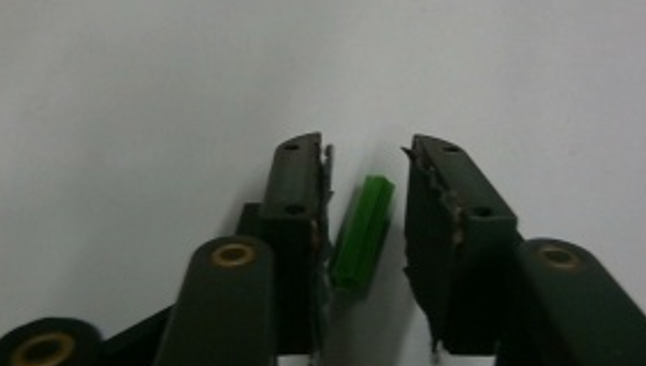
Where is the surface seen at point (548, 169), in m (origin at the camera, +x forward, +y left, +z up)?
(0.120, -0.054, 0.003)

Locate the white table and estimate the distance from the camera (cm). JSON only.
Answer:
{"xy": [543, 24], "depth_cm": 13.8}

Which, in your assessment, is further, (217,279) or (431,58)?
(431,58)

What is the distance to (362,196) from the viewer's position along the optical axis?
107 mm

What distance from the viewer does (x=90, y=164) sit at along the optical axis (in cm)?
11.0

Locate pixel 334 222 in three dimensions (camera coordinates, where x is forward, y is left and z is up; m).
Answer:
(0.110, -0.002, -0.008)

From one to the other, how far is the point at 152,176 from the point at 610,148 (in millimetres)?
110

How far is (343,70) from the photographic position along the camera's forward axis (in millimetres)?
126

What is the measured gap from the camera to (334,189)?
0.113 meters

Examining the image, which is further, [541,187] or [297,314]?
[541,187]

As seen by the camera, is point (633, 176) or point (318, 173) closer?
point (318, 173)

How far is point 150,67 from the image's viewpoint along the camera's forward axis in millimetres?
121

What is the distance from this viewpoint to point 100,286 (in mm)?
100

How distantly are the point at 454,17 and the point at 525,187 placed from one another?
52mm

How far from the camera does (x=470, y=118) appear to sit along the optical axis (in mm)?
123

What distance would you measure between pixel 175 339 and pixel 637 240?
4.20 inches

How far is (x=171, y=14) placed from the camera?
128mm
